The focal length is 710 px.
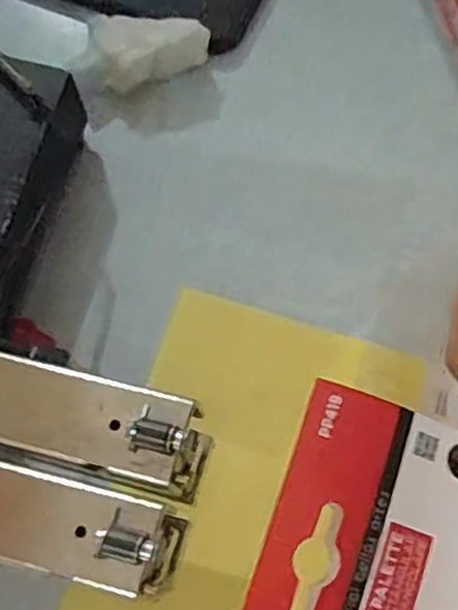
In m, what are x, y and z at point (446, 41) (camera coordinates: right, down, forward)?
(0.115, -0.138, 0.375)

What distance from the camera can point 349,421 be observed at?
0.203 m

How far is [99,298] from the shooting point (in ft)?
1.100

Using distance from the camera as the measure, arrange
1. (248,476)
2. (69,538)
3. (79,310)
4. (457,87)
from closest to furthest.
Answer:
(69,538), (248,476), (79,310), (457,87)

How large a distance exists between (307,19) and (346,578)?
0.303 m

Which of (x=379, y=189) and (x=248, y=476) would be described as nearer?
(x=248, y=476)

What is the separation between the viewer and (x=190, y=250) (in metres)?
0.341

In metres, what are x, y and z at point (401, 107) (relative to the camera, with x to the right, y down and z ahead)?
(0.089, -0.101, 0.365)

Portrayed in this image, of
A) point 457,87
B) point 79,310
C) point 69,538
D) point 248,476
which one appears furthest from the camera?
point 457,87

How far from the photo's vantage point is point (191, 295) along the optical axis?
33.5 centimetres

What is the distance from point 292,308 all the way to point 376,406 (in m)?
0.130

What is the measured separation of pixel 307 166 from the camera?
354mm

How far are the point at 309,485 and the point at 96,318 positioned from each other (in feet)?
0.537

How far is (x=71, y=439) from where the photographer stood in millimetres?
200

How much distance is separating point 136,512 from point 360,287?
6.94 inches

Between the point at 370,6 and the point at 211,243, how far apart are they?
0.164 m

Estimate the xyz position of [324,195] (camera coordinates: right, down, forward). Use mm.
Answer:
(47, -53, 348)

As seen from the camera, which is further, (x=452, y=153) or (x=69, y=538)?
(x=452, y=153)

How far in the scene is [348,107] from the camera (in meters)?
0.368

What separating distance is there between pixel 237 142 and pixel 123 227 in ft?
0.234

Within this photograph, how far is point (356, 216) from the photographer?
343mm

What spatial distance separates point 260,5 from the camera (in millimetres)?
391

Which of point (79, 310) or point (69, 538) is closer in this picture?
point (69, 538)
